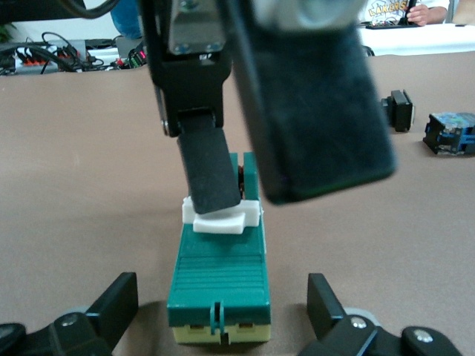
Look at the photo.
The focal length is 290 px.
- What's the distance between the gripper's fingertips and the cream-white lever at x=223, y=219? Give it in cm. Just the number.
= 5.0
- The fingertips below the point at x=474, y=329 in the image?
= no
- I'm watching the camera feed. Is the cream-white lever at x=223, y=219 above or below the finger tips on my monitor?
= above
